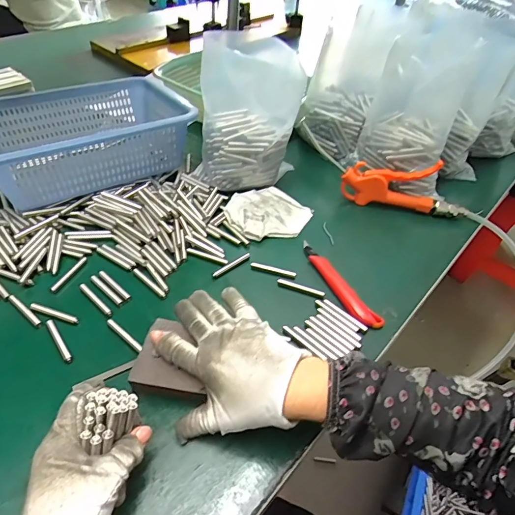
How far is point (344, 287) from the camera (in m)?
0.466
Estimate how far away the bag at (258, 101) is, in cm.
56.3
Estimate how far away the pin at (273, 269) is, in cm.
48.4
